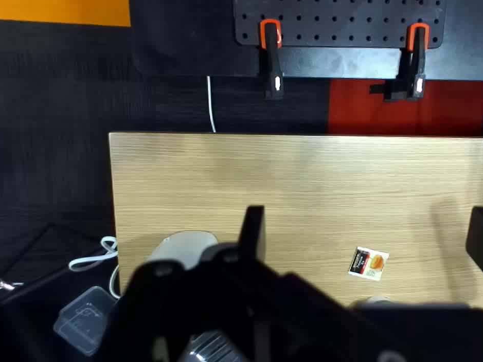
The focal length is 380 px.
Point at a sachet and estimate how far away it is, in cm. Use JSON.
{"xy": [369, 263], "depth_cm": 71.5}
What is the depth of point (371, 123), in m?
1.49
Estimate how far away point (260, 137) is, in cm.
63.6
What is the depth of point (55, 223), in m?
1.41
